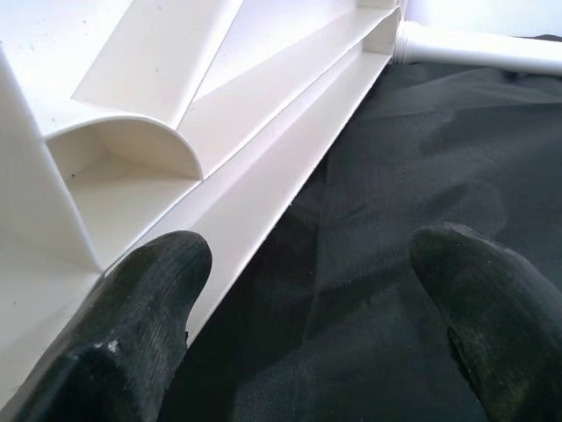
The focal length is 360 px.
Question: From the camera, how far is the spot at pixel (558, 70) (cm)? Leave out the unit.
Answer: 37.2

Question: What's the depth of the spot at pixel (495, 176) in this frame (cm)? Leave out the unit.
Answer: 22.3

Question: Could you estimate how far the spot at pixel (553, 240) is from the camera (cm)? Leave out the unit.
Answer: 17.6

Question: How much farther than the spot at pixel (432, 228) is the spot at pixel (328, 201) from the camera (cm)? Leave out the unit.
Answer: 11.8

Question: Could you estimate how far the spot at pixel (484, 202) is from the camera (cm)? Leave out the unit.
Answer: 20.2

